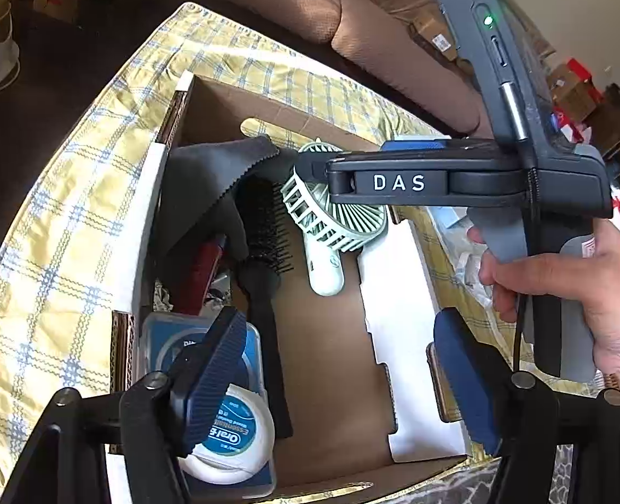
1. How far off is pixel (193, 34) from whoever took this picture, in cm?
33.4
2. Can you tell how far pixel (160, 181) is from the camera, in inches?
6.3
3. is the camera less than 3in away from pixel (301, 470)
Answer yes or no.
No
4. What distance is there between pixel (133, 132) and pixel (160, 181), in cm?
10.2
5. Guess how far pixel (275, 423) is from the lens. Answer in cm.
16.7
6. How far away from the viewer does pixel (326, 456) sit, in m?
0.181
